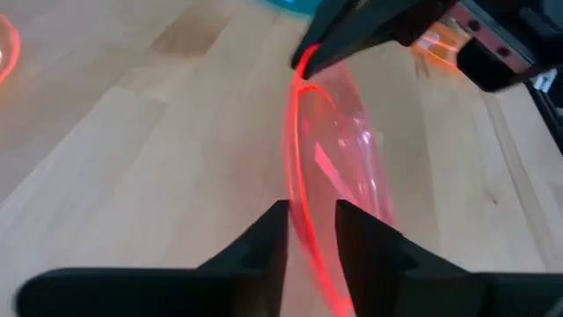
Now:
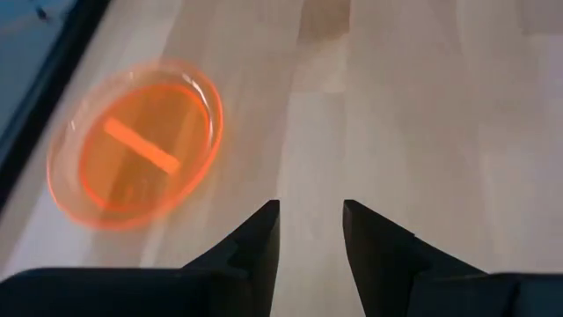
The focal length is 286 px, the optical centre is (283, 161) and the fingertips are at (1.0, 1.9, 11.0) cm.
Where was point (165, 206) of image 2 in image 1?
out of view
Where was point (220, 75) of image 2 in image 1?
[40, 42]
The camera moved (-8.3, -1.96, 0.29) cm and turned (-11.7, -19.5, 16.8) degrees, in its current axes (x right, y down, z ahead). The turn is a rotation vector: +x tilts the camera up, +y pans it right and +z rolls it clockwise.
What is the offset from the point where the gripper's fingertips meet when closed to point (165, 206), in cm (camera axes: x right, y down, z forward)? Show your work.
Same point in image 1: out of view, so can't triangulate
Depth by eye ≈ 22.6 cm
Right of the camera = (x − centre x) × depth / focal length = (165 − 283) × 22.6 / 286 = -9.3 cm
Down from the camera = (y − centre y) × depth / focal length = (206 − 161) × 22.6 / 286 = 3.6 cm
From the fingertips = (right, down, depth) − fingertips = (-9.3, 3.6, 22.6) − (1.0, 1.9, 11.0) = (-10.3, 1.7, 11.6) cm
Between the fingers? no
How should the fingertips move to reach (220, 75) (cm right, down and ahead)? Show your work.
Same point in image 1: (40, 42)
Lens distortion: small
With the camera's turn undone = (40, 42) rotated by (11.7, 19.5, -16.8) degrees = (136, 57)
Shift in x = 136 − 220 = -84 px
Pixels from centre = 136 − 283 = -147 px
Depth = (focal length × move right − pixels from centre × move ahead) / shift = (286 × (-8.3) − (-147) × 0.29) / (-84) = (-2373.8 − (-42.63)) / (-84) = -2331.17 / (-84) = 27.8 cm
Right of the camera = (x − centre x) × depth / focal length = (220 − 283) × 27.8 / 286 = -6.1 cm
Down from the camera = (y − centre y) × depth / focal length = (75 − 161) × 27.8 / 286 = -8.4 cm
From the fingertips = (right, down, depth) − fingertips = (-6.1, -8.4, 27.8) − (1.0, 1.9, 11.0) = (-7.1, -10.3, 16.8) cm
Between the fingers? no
